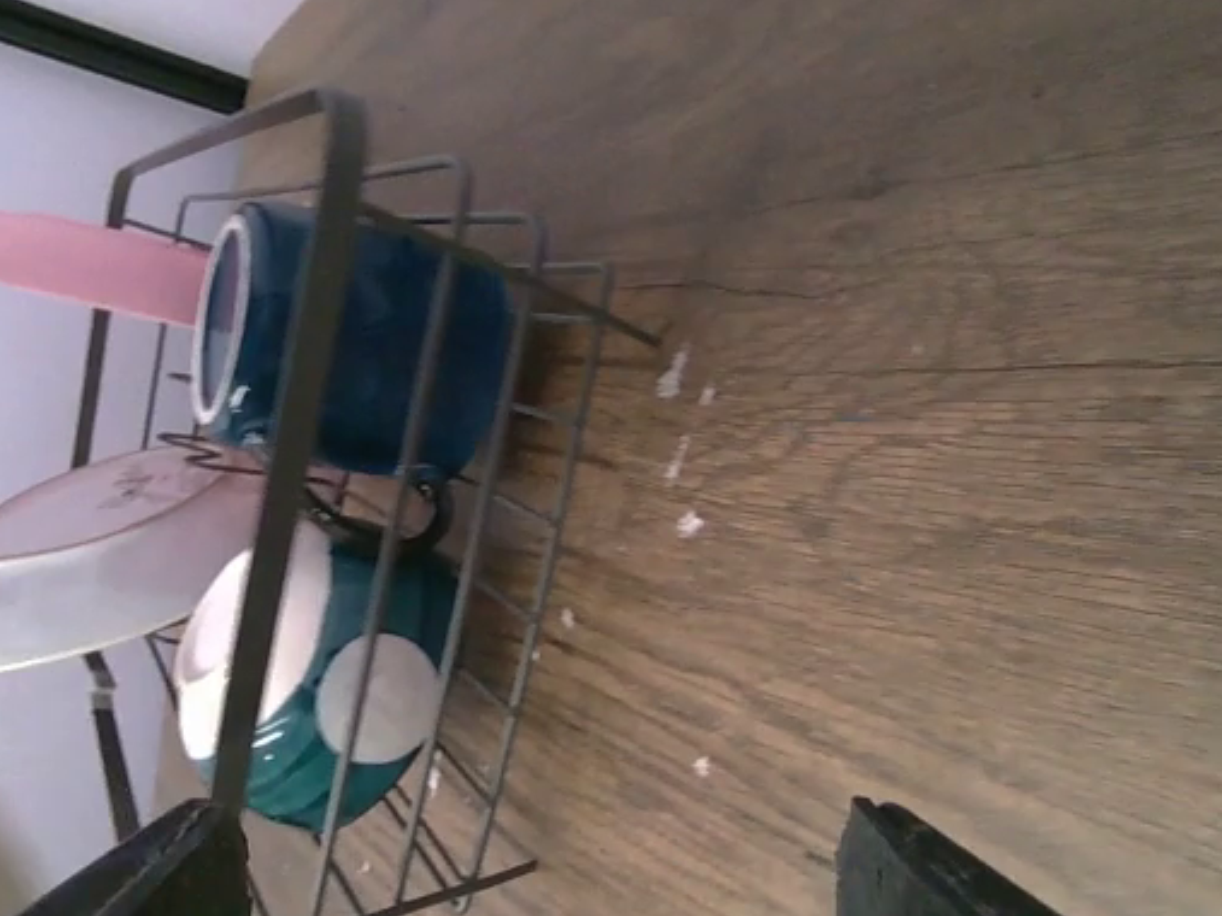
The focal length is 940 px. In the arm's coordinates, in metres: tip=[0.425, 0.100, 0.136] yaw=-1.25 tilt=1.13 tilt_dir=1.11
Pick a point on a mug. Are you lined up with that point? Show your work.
Mug: pixel (261, 242)
Spot straight below the gripper: (1133, 819)
Offset right in the image: about -0.174 m
Offset up in the image: about 0.161 m
Image right, in the arm's axes = (cos(yaw), sin(yaw)) = (cos(-1.25), sin(-1.25)) = (0.315, -0.949)
Image up, in the arm's axes = (-sin(yaw), cos(yaw)) = (0.949, 0.315)
Move = offset right * image right + offset up * image up = -0.174 * (0.315, -0.949) + 0.161 * (0.949, 0.315) = (0.098, 0.216) m
New position = tip + move = (0.425, 0.100) + (0.098, 0.216) = (0.523, 0.316) m
Length of the move = sqrt(0.098^2 + 0.216^2) = 0.237 m
Lined up (within 0.02 m)? 0.237 >= 0.02, so no
